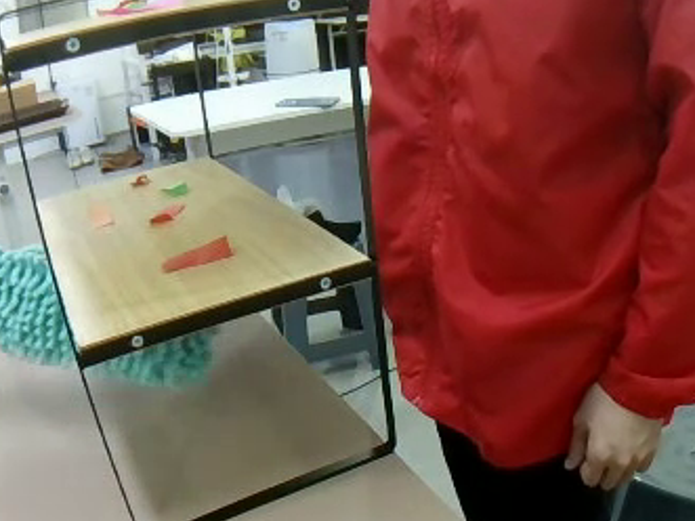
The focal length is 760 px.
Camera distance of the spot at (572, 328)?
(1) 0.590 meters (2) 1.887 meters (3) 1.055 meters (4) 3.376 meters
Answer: (1)
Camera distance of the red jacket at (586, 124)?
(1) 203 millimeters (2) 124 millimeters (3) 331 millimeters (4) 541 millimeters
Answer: (4)
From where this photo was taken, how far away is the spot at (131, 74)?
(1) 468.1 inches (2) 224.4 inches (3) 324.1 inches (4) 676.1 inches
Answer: (2)
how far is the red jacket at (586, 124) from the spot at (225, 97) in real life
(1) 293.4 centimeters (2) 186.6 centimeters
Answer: (2)
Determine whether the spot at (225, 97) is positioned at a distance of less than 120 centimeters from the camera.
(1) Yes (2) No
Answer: (2)
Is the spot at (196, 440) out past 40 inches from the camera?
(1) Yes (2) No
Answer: (2)
